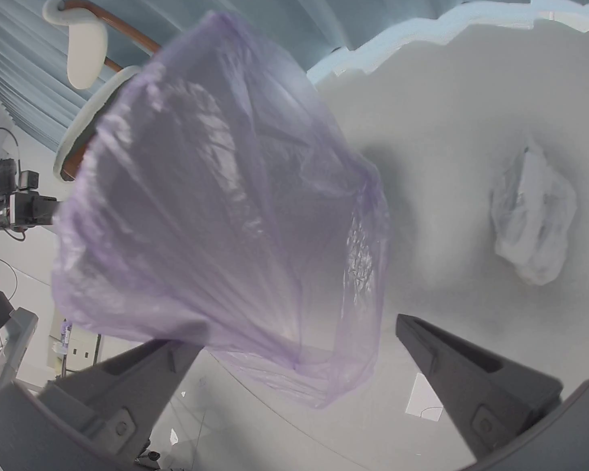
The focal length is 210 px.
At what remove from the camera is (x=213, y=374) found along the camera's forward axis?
0.341m

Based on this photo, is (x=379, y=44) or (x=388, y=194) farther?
(x=379, y=44)

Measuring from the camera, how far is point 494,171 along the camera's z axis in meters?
0.164

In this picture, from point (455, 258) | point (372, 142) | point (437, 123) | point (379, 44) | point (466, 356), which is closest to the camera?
point (466, 356)

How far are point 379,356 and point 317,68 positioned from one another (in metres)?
0.705

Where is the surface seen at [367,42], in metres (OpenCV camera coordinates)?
(0.180, -0.483, 0.379)

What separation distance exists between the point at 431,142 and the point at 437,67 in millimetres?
195

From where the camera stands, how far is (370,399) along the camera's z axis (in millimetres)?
174

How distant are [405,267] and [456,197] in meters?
0.097

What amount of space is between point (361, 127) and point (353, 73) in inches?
9.15

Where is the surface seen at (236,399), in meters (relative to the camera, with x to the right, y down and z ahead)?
(-0.096, 0.265, 0.284)

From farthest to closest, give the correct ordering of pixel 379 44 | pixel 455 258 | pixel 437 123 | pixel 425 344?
pixel 379 44
pixel 437 123
pixel 455 258
pixel 425 344

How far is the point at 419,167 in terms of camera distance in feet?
0.761

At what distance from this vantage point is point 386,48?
37.5 cm

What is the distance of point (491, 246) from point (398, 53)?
0.470m

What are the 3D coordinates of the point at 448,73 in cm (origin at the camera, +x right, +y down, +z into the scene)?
(26.2, -27.4, 23.8)

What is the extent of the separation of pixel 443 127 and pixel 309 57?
0.482 m

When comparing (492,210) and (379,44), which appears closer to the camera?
(492,210)

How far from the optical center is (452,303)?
0.530ft

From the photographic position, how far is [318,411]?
202 millimetres

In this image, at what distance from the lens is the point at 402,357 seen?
17.3 centimetres

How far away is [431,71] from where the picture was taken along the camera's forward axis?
0.263 metres

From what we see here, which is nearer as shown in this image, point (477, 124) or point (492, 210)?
point (492, 210)
